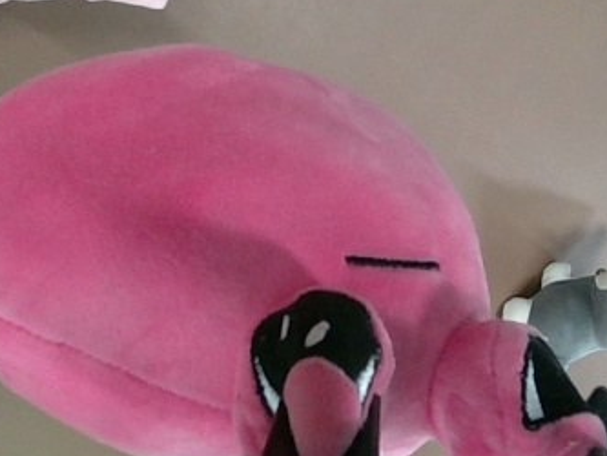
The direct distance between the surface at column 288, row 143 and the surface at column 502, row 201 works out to 62.9 cm.
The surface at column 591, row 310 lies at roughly 82.1 cm from the camera.
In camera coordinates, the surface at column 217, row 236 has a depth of 18.6 cm.
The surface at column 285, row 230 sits 18.7 cm from the camera.
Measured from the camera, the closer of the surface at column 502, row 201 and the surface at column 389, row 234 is the surface at column 389, row 234.
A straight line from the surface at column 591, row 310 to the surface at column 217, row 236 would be 73.9 cm long.
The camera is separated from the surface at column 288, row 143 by 19.8 cm.
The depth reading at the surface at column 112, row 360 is 18.6 cm.
